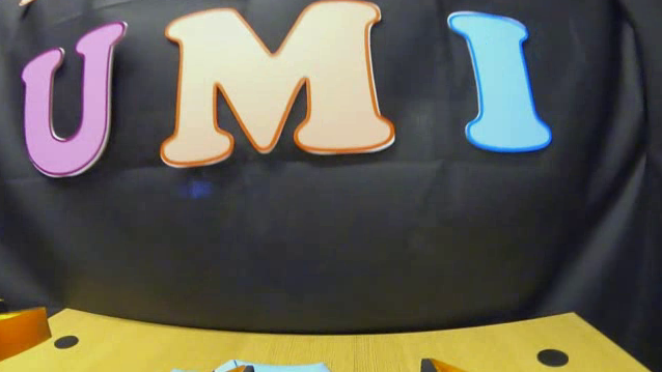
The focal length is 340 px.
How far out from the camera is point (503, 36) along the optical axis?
0.50 metres

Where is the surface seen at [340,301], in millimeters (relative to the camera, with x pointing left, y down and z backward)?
(-15, 206, -495)

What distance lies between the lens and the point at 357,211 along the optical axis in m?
0.48

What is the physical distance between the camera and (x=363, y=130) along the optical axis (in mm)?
473

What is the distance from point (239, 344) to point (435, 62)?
1.988 ft

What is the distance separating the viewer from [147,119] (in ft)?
1.45

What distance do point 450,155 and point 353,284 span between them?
27.1 centimetres

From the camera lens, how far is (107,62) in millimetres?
408

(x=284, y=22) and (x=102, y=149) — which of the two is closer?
(x=102, y=149)

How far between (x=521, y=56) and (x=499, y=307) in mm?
529

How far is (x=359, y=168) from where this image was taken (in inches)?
18.67

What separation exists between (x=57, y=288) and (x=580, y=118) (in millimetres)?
1114

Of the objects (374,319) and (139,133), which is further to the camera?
(374,319)

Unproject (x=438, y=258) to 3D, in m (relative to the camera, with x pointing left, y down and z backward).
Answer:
(-0.170, 0.127, -0.492)

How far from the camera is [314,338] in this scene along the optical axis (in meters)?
0.48

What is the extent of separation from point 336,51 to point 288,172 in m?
0.23

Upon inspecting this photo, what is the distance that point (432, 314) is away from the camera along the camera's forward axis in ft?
1.65

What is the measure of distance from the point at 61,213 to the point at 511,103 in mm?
800

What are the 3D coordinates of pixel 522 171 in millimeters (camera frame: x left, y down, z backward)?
(-316, -37, -487)

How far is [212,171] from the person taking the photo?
1.522 feet
